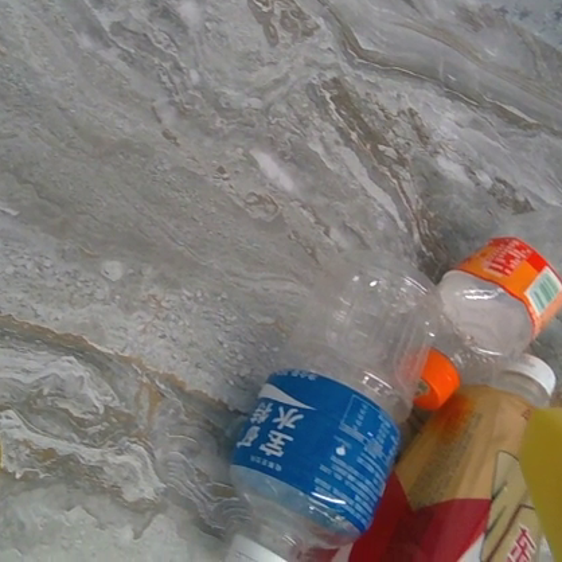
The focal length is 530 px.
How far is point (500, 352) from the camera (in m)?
0.28
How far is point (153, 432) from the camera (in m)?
0.24
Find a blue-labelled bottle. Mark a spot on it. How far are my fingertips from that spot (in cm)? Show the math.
Where the fingertips would meet: at (258, 438), depth ~ 9.3 cm
Blue-labelled bottle: at (315, 453), depth ~ 20.4 cm
Forward = object depth - fingertip depth = 20.4 - 9.3 = 11.1 cm
Right of the fingertips ~ 2.3 cm
Down from the fingertips ~ 4.8 cm
Straight-line distance = sqrt(forward**2 + right**2 + down**2) = sqrt(11.1**2 + 2.3**2 + 4.8**2) = 12.3 cm
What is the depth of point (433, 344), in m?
0.28
